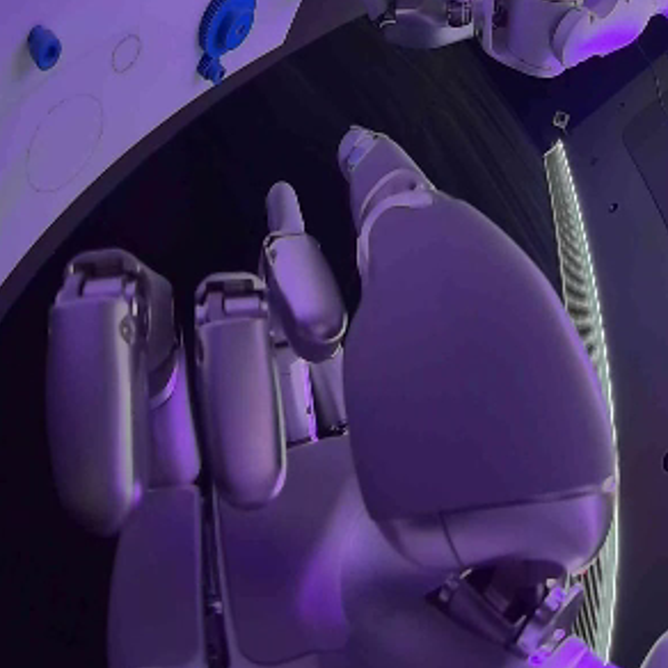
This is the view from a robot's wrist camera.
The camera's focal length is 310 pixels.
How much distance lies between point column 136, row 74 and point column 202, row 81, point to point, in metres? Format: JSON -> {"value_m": 0.10}
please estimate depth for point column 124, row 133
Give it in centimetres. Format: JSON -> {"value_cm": 20}
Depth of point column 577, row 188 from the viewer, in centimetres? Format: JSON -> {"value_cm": 208}
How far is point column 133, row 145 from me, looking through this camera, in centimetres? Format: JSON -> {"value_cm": 22}
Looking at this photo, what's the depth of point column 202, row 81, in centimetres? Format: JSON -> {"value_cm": 25}
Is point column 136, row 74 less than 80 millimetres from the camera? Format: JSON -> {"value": false}
